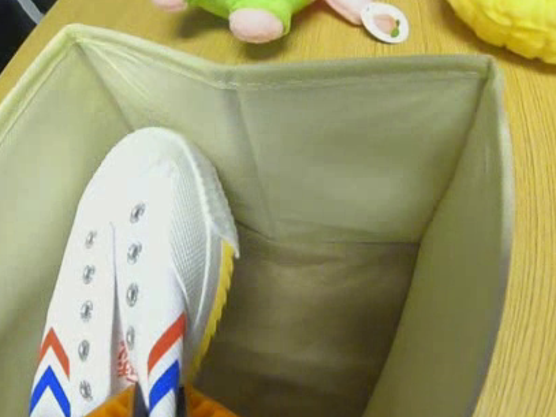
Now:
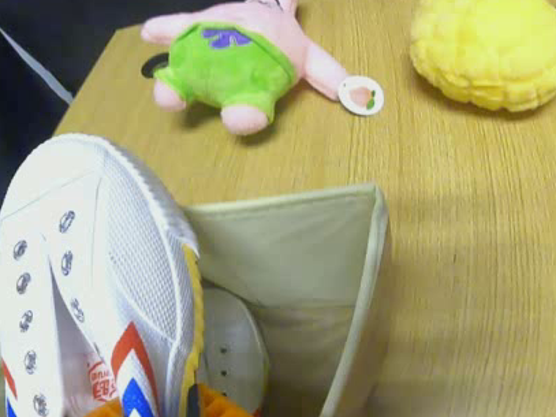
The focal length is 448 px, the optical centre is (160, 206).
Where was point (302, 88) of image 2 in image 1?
[319, 7]
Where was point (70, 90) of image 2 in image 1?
[41, 6]
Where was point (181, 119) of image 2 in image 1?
[176, 26]
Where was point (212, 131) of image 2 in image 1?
[211, 42]
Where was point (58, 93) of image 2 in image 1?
[26, 9]
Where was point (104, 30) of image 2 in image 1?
out of view
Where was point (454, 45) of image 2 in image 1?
out of view
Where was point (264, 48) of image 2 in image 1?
out of view
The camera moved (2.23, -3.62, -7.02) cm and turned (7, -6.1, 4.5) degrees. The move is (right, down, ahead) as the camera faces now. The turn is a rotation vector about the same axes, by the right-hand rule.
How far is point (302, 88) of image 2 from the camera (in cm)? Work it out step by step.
Match in image 1: (319, 7)
Lens distortion: too large to triangulate
Depth by eye ≈ 45.4 cm
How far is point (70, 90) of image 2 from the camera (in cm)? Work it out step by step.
Match in image 1: (41, 6)
Lens distortion: too large to triangulate
Depth by eye ≈ 104.6 cm
